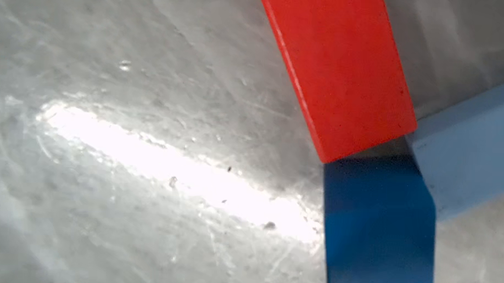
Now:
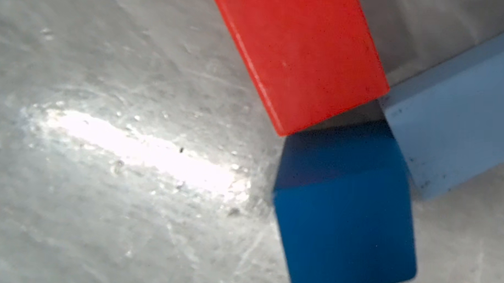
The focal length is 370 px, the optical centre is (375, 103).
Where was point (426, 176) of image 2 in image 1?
[444, 201]
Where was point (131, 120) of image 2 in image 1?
[188, 141]
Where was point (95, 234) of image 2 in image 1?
[146, 240]
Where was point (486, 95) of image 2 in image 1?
[498, 134]
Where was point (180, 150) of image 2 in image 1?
[229, 168]
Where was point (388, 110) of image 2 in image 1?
[414, 143]
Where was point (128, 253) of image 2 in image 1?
[173, 259]
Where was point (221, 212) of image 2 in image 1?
[259, 225]
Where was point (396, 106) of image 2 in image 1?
[421, 140]
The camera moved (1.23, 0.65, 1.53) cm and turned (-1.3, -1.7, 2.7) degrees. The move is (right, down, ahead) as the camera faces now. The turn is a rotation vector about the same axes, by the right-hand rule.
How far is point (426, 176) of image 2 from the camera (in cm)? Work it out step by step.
Match in image 1: (444, 201)
Lens distortion: small, but non-square pixels can throw off triangulation
Depth ~ 10.2 cm
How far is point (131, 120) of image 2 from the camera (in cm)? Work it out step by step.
Match in image 1: (188, 141)
Lens distortion: small
Corrected for the turn = (188, 141) rotated by (1.3, 1.7, -2.7) degrees = (204, 140)
Parallax in x = 204 - 131 = 73 px
Pixels from centre = 204 - 375 = -171 px
Depth = (focal length * move right - pixels from centre * move ahead) / parallax = (370 * 1.23 - (-171) * 1.53) / 73 = (455.1 - (-261.63)) / 73 = 716.73 / 73 = 9.8 cm
